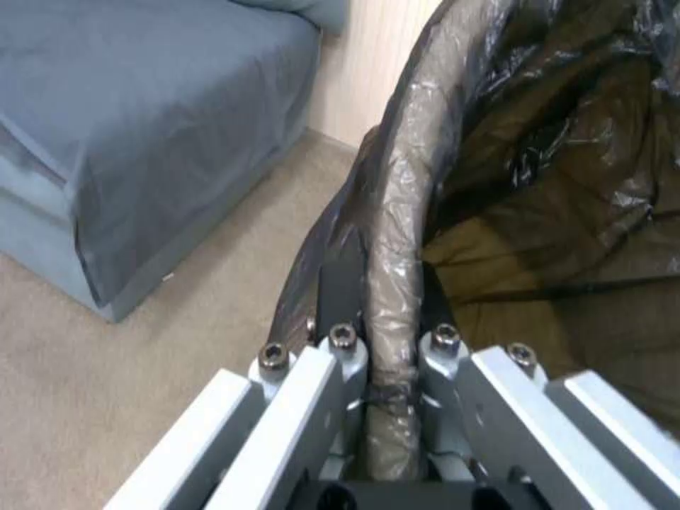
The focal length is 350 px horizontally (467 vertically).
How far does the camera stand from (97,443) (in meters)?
0.499

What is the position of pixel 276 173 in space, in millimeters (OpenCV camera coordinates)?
(-179, -180, 990)

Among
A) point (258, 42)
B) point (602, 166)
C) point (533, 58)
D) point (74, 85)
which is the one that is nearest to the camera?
point (533, 58)

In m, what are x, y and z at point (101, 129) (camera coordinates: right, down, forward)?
(-0.314, -0.126, 0.452)

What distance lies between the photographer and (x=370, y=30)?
3.218 ft

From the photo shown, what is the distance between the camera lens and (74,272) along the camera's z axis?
22.41 inches

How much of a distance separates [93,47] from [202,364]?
444 mm

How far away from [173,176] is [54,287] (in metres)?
0.306

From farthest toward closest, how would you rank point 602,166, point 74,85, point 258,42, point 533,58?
point 258,42 > point 74,85 > point 602,166 > point 533,58

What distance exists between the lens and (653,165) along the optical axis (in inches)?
7.38

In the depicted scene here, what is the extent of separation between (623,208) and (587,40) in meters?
0.081

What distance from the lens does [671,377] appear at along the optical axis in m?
0.196

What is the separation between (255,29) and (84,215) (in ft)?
1.659

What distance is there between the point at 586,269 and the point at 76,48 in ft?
2.391

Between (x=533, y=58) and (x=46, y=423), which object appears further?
(x=46, y=423)

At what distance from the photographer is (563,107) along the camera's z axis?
18.7cm

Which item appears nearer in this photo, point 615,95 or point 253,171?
point 615,95

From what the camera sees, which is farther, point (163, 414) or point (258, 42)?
point (258, 42)

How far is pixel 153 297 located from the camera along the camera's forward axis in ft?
2.179

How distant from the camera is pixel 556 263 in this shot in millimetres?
216

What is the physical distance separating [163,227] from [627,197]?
0.596 metres

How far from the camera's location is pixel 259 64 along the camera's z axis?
72.5 cm

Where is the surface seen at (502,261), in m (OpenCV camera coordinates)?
(0.107, 0.003, 0.225)
